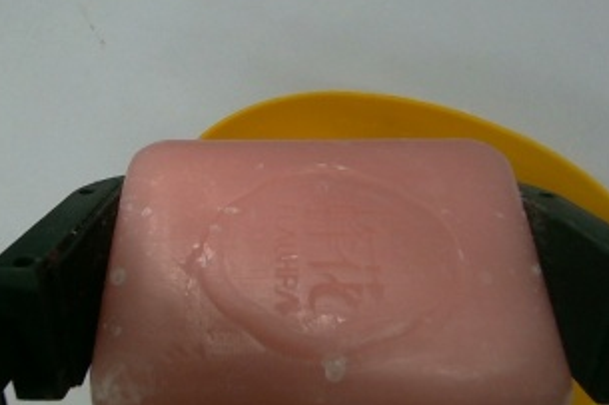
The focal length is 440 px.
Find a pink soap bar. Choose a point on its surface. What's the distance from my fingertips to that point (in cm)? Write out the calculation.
Where the fingertips would meet: pixel (307, 210), depth: about 11.2 cm
Pink soap bar: pixel (324, 296), depth: about 6.7 cm
Ahead = object depth - fingertip depth = 6.7 - 11.2 = -4.5 cm
Right of the fingertips: about -0.1 cm
Down from the fingertips: about 1.1 cm
Distance = sqrt(ahead^2 + right^2 + down^2) = sqrt((-4.5)^2 + (-0.1)^2 + 1.1^2) = 4.6 cm
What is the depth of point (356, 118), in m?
0.130
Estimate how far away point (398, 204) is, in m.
0.076
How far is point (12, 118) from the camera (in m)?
0.229
